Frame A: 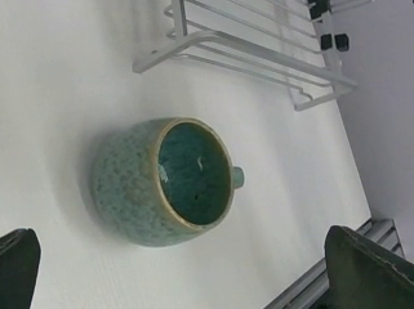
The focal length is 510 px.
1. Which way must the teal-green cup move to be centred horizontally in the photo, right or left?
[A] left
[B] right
[B] right
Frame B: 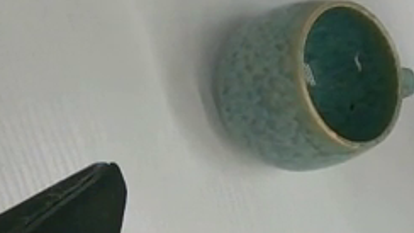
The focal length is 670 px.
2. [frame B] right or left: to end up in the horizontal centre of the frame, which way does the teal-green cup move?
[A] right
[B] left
[B] left
